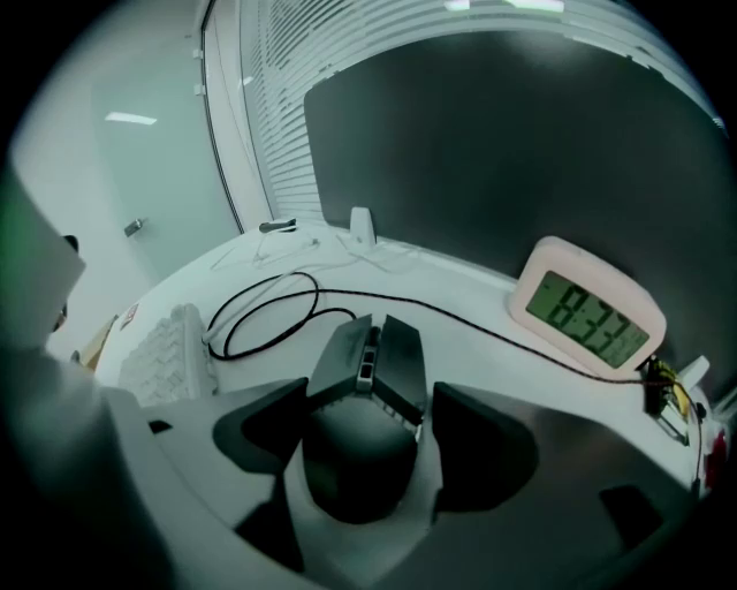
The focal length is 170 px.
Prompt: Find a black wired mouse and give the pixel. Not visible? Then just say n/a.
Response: <366, 398>

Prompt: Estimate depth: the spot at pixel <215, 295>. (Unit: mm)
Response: Roughly 205 millimeters.

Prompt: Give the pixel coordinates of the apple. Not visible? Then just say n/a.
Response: n/a

